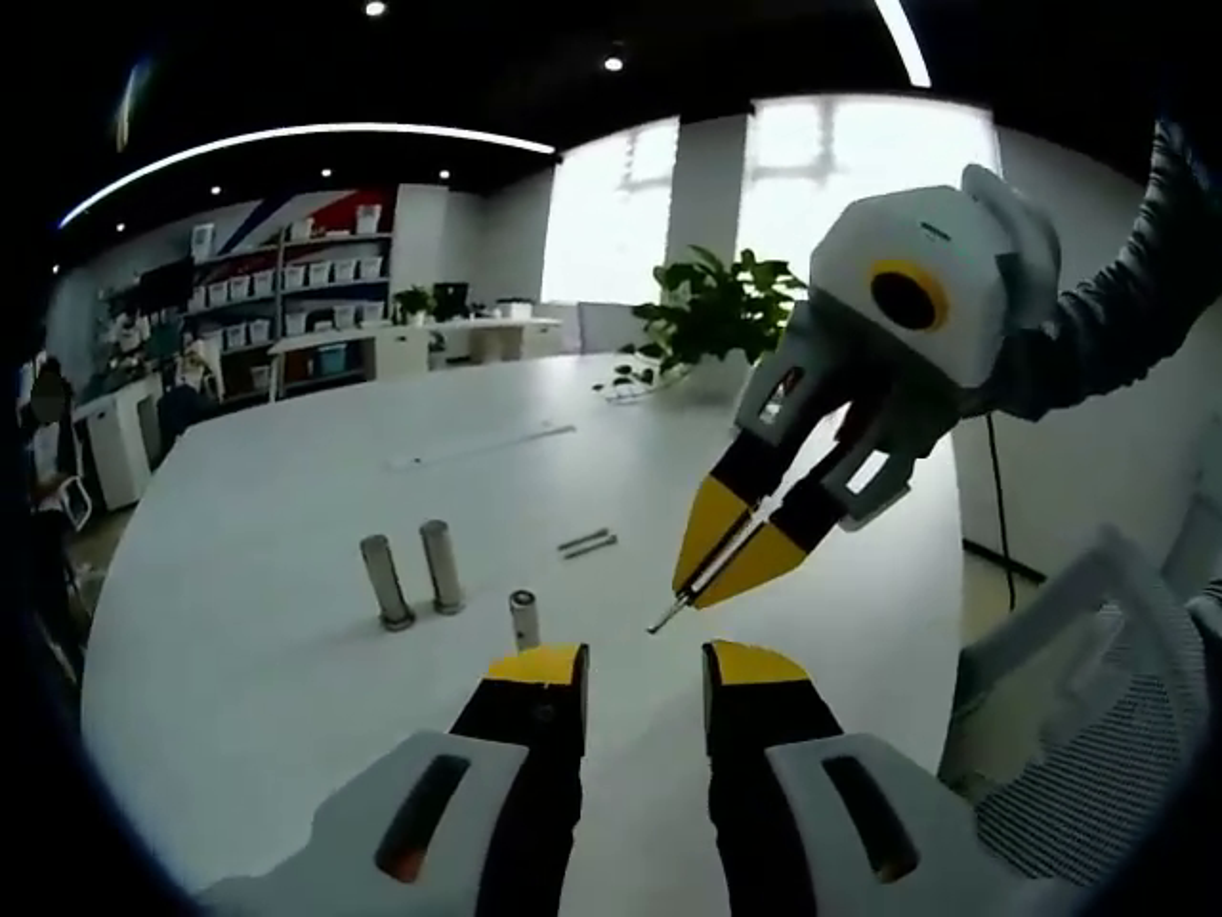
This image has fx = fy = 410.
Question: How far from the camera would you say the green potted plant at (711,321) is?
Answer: 32.7 in.

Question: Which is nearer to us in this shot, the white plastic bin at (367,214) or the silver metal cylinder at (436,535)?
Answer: The silver metal cylinder.

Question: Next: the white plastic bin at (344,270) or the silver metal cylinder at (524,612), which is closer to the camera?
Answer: The silver metal cylinder.

